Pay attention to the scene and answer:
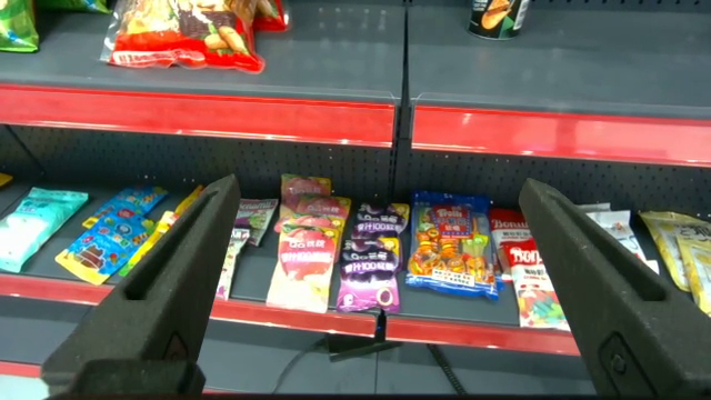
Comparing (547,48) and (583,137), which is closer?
(583,137)

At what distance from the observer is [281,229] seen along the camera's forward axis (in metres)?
0.722

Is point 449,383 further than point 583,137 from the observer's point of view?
Yes

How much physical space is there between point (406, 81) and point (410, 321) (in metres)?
0.401

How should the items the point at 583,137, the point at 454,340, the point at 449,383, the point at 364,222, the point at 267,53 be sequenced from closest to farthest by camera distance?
the point at 583,137, the point at 267,53, the point at 454,340, the point at 364,222, the point at 449,383

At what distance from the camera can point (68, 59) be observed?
41.6 cm

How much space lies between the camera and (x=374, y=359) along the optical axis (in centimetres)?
91.0

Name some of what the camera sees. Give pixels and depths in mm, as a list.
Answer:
- snack packets (372, 256): 691 mm

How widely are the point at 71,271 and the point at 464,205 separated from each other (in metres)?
0.764

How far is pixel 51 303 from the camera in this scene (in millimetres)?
1073

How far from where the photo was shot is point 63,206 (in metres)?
0.773

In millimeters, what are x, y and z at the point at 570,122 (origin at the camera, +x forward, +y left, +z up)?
(331, -190, 77)

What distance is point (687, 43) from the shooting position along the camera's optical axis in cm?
45.0

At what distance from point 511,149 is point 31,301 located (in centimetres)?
136.2

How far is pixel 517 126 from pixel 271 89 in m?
0.232

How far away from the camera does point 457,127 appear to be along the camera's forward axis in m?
0.339

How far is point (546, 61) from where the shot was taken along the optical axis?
408 millimetres

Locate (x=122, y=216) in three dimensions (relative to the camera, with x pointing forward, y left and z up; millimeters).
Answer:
(747, 478, -16)
